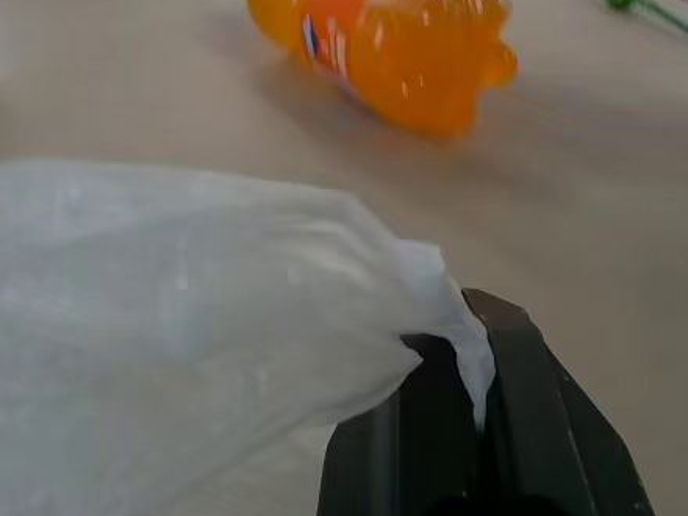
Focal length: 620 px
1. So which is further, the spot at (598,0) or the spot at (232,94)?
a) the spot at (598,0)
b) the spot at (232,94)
a
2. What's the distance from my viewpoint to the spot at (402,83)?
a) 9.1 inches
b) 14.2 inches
a
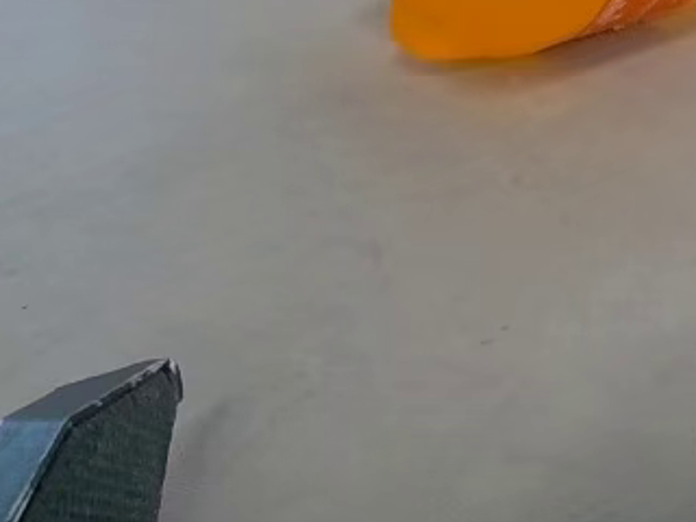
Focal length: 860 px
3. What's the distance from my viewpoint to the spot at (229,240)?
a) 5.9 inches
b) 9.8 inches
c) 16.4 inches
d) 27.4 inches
a
